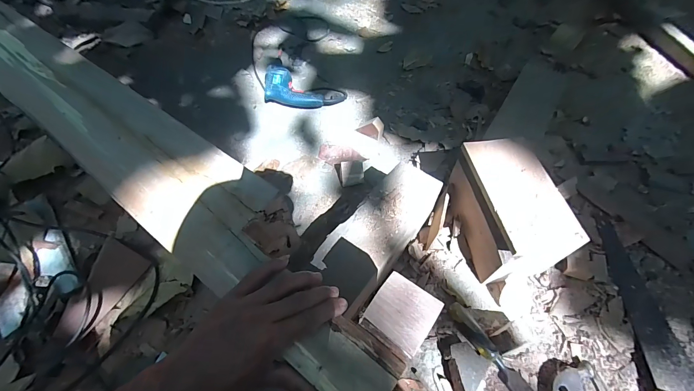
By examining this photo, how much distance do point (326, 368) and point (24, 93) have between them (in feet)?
2.176

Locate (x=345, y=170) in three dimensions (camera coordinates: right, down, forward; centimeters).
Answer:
(-0.4, -6.1, 76.2)

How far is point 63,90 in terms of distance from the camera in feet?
1.720

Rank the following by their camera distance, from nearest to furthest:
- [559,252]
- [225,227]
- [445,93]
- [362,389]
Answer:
[362,389], [225,227], [559,252], [445,93]

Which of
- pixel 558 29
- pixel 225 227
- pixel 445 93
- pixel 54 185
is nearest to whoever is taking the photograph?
pixel 225 227

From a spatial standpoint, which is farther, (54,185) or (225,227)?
(54,185)

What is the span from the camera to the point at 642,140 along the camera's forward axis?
0.859m

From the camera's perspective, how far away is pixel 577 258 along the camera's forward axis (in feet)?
2.177

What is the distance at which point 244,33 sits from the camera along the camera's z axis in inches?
45.30

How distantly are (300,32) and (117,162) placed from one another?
91.4 centimetres

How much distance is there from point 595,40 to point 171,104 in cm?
143.5

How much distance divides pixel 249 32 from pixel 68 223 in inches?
33.01

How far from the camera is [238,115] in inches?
36.94

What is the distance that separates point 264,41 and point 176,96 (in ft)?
1.173

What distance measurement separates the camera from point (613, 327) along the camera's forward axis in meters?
0.585

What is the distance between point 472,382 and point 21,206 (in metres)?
1.024

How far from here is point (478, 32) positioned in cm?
111.9

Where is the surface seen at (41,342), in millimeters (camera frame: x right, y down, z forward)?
(-581, 279, 592)

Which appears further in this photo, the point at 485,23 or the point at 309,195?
the point at 485,23

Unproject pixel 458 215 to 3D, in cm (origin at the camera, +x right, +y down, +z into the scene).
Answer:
(25.2, 4.6, 70.6)

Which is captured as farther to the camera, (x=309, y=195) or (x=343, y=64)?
(x=343, y=64)

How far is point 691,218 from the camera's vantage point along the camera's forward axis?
717mm

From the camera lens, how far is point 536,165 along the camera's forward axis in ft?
1.999
